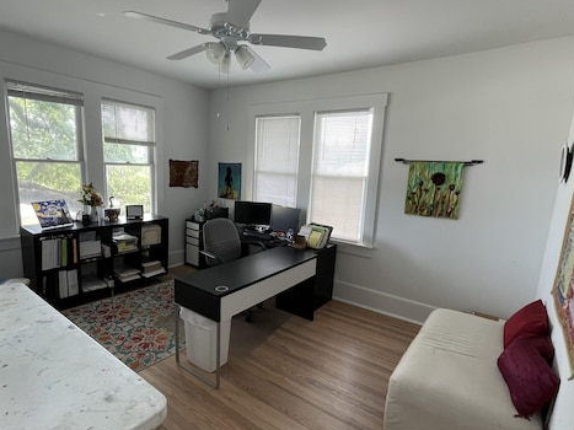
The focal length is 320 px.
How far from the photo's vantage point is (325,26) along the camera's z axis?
8.12ft

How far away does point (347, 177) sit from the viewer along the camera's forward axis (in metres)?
3.68

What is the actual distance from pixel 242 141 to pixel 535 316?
3683mm

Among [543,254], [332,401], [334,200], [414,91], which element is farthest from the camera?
[334,200]

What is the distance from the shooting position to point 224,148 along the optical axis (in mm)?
4692

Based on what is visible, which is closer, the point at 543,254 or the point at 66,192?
the point at 543,254

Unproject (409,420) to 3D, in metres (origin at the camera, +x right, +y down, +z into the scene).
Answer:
(0.65, 1.10, 1.68)

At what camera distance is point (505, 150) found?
2823mm

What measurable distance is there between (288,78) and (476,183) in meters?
2.38

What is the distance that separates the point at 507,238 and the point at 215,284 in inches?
99.4

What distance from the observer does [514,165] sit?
9.17ft

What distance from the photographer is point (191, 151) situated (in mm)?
4615

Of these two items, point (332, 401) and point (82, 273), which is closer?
point (332, 401)

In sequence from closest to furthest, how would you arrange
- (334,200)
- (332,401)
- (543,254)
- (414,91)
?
(332,401), (543,254), (414,91), (334,200)

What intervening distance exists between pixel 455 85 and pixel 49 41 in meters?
3.81

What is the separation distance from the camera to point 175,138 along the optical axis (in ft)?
14.3

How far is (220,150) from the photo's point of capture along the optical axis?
4739mm

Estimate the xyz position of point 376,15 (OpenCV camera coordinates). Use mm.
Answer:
(609, -1373, 2291)

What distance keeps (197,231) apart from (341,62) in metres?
2.77

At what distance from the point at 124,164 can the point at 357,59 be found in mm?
2898

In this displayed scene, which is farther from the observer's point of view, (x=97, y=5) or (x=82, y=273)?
(x=82, y=273)

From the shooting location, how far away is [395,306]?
3439mm

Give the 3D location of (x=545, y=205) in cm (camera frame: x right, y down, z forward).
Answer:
(208, -6, 269)
